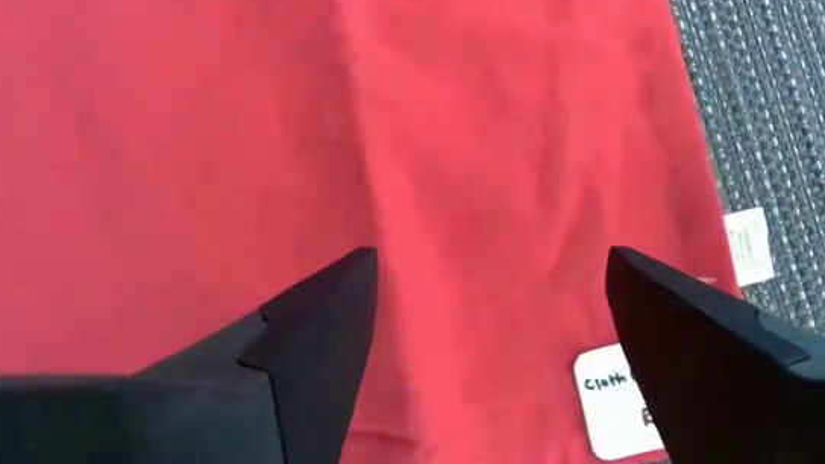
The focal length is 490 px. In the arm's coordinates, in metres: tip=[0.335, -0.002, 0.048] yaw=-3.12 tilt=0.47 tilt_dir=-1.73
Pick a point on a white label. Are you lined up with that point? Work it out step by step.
White label: pixel (746, 229)
Where the gripper would land: (480, 266)
Error right in the picture ≈ 0.098 m
Error up in the picture ≈ 0.012 m
Picture right, in the arm's axes = (cos(yaw), sin(yaw)) = (cos(-3.12), sin(-3.12)) = (-1.000, -0.022)
Picture up, in the arm's axes = (-sin(yaw), cos(yaw)) = (0.022, -1.000)
Move = error right × picture right + error up × picture up = 0.098 × (-1.000, -0.022) + 0.012 × (0.022, -1.000) = (-0.098, -0.014) m
New position = tip + move = (0.335, -0.002) + (-0.098, -0.014) = (0.237, -0.016) m
Length of the move = √((-0.098)² + (-0.014)²) = 0.099 m
Lined up (within 0.02 m)? 0.099 ≥ 0.02, so no
